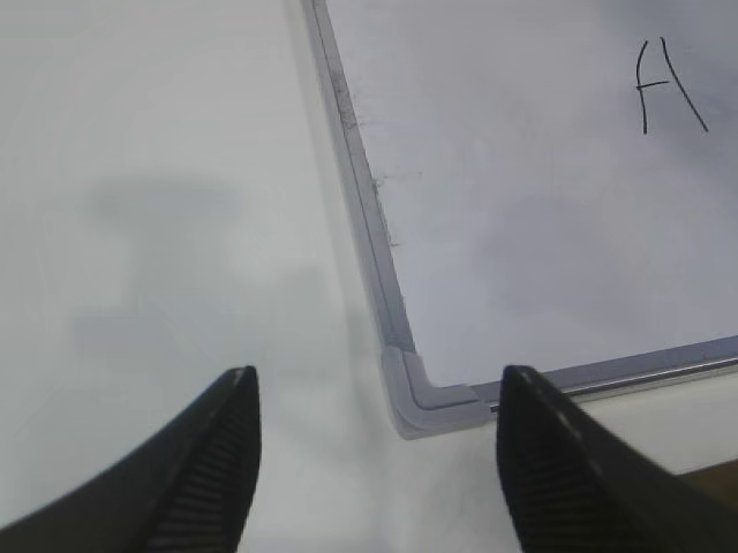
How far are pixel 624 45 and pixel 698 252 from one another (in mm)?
188

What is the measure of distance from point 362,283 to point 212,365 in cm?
9.7

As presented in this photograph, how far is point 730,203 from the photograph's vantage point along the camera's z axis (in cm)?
37.3

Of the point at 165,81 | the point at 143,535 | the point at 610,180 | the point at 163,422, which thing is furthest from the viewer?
the point at 165,81

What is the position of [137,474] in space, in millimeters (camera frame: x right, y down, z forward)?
(-32, 30, 78)

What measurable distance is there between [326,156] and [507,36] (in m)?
0.18

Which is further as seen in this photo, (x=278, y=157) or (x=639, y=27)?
(x=639, y=27)

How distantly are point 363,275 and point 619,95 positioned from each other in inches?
9.49

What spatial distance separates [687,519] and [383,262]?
0.28m

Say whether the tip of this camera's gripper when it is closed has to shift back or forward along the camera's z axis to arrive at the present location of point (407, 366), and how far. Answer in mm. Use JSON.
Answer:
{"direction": "forward", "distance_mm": 191}

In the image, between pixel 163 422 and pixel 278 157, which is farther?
pixel 278 157

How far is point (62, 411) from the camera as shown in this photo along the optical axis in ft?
0.98

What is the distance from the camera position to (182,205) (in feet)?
1.20

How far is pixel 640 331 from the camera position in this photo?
1.072 ft

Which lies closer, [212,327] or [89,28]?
[212,327]

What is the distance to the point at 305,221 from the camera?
1.186 feet

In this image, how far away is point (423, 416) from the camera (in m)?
0.30

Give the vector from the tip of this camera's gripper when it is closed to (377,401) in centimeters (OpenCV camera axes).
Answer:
(0.2, 4.6, 18.4)

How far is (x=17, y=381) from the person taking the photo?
306 mm

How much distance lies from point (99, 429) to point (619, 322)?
29.0 cm

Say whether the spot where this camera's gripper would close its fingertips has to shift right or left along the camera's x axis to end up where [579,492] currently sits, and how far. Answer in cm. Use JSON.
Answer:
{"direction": "right", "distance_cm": 2.7}

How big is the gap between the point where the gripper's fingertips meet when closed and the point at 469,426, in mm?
194

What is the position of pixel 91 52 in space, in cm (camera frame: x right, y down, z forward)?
(-21.1, -15.6, 43.6)

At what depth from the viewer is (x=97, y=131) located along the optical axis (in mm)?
396

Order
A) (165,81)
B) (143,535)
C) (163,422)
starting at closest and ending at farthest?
1. (143,535)
2. (163,422)
3. (165,81)

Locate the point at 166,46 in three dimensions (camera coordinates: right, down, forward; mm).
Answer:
(-156, -162, 440)

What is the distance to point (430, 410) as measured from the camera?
300 millimetres
